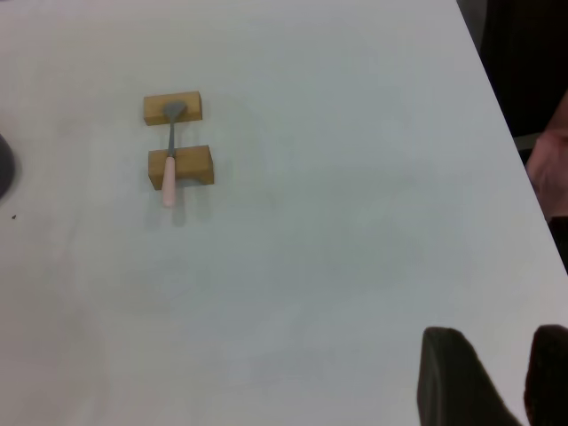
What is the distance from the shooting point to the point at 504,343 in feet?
1.517

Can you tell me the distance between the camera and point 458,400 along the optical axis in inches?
3.53

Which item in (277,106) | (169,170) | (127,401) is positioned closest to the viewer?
(127,401)

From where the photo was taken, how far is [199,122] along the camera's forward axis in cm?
58.9

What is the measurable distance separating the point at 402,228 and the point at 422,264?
41 mm

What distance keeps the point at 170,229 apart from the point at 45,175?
0.150m

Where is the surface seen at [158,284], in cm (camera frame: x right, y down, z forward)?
(-11.1, 6.2, 49.9)

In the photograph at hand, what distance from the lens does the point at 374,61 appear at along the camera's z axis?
0.624m

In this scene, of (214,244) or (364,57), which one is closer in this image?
(214,244)

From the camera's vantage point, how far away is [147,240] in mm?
522

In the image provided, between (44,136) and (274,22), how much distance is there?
11.71 inches

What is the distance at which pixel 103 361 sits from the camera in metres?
0.466

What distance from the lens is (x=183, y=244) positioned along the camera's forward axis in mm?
518

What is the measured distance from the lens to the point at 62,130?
59.0 cm

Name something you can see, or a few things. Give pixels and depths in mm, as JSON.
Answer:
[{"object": "spoon", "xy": [169, 177], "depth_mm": 510}]

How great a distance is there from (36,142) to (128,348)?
10.15 inches

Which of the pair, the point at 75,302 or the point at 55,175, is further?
the point at 55,175

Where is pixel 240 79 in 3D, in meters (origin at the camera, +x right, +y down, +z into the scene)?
(-0.044, -0.158, 0.617)
